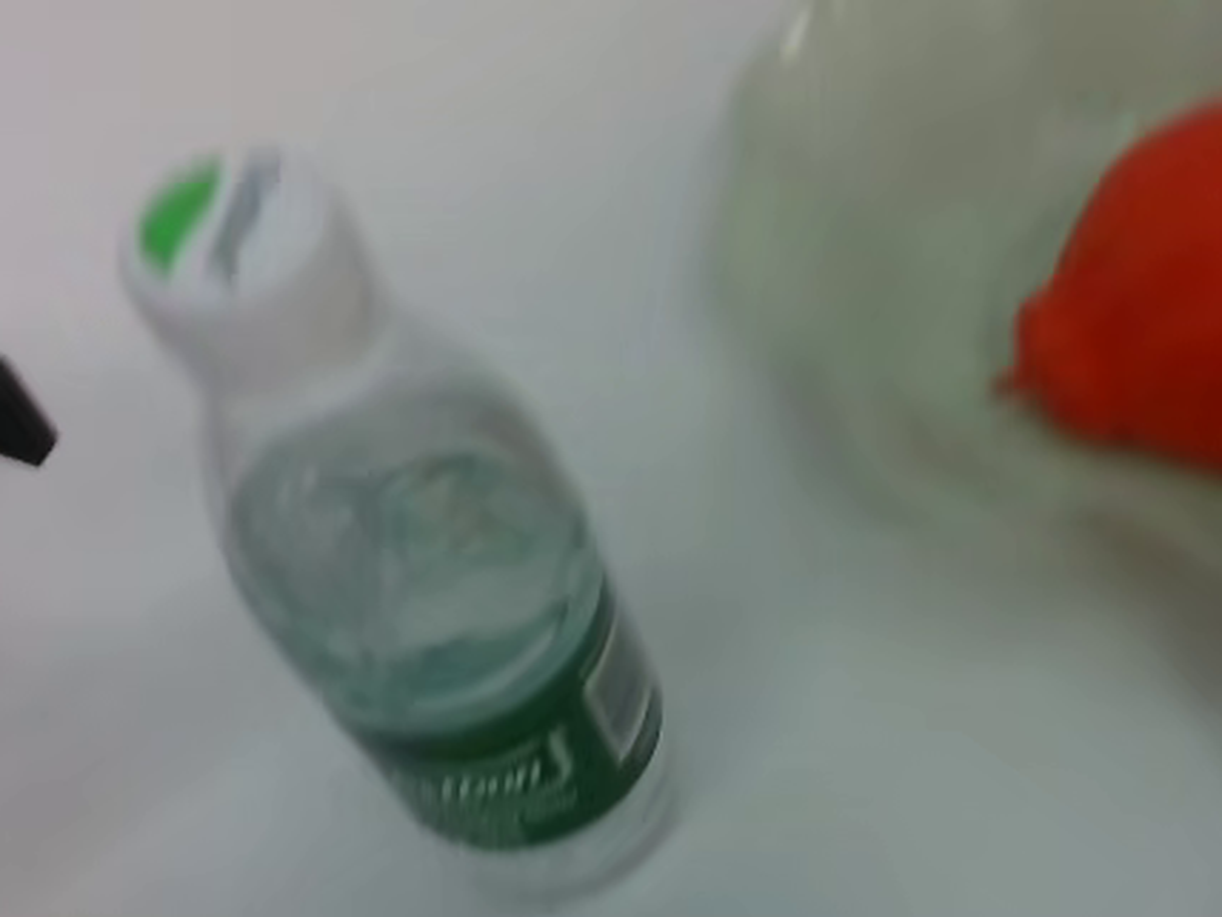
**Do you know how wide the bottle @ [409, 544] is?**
~5.6 centimetres

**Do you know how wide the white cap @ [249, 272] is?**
~3.2 centimetres

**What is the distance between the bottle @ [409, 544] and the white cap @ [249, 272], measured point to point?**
~5.1 centimetres

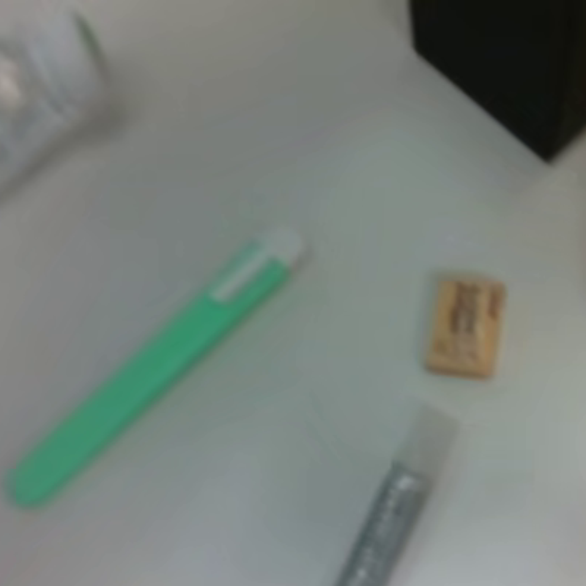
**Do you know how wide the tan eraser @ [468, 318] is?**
~2.3 centimetres

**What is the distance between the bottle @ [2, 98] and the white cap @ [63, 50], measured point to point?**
~3.2 centimetres

